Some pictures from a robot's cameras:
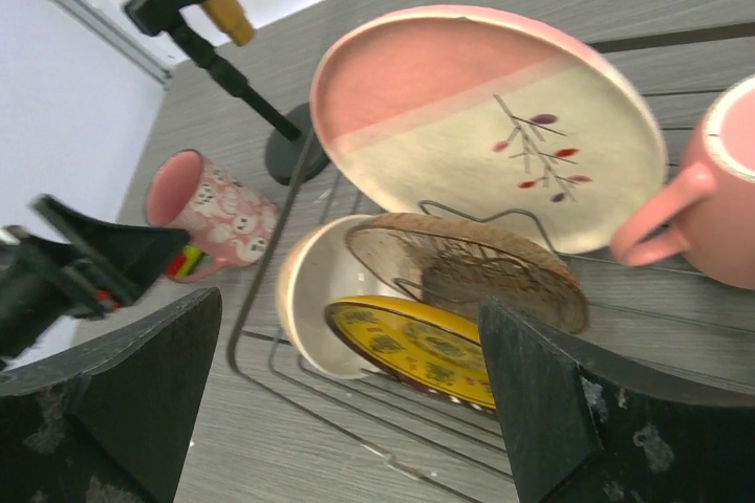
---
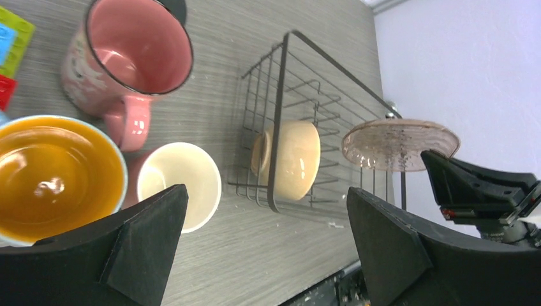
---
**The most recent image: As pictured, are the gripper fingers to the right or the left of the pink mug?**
right

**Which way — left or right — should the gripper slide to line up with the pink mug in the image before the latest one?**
left

